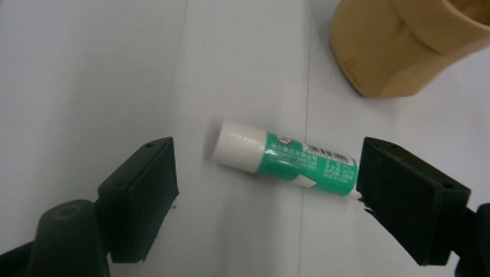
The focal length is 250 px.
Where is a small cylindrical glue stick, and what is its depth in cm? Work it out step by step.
Position in the image: (252, 150)
Opposite edges: (281, 179), (292, 140)
Size in pixels = √((292 - 281)² + (179 - 140)²) = 41 px
Real size ≈ 2.3 cm
Depth = focal length × real size / size in pixels = 250 × 2.3 / 41 = 14.0 cm
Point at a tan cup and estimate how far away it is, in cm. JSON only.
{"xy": [399, 38], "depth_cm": 13.4}
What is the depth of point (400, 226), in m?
0.076
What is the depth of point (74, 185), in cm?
13.7
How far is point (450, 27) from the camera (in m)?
0.115
